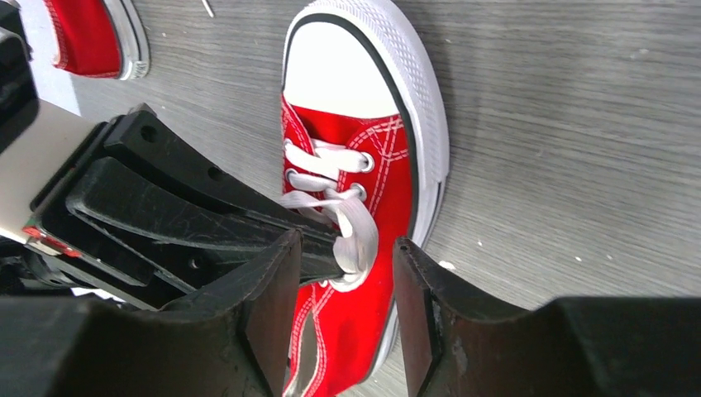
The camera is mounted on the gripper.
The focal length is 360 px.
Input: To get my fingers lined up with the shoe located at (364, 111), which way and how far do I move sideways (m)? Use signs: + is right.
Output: 0.008
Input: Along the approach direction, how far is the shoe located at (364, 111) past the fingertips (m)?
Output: 0.049
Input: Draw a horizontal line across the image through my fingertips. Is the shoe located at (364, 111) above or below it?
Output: above
